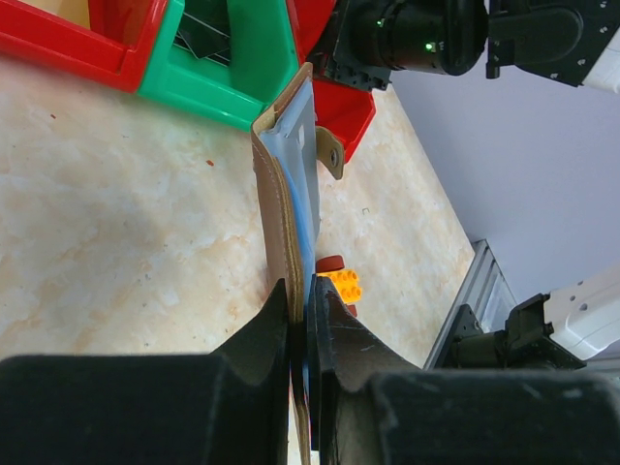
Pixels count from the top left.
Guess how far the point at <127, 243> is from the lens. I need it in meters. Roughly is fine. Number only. 0.28
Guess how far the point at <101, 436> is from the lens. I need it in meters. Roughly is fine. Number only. 0.03
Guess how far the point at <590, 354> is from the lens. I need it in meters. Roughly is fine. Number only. 0.45
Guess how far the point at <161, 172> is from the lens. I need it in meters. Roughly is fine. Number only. 0.32
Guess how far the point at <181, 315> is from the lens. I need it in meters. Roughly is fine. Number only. 0.30
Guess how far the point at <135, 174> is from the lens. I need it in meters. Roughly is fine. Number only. 0.30
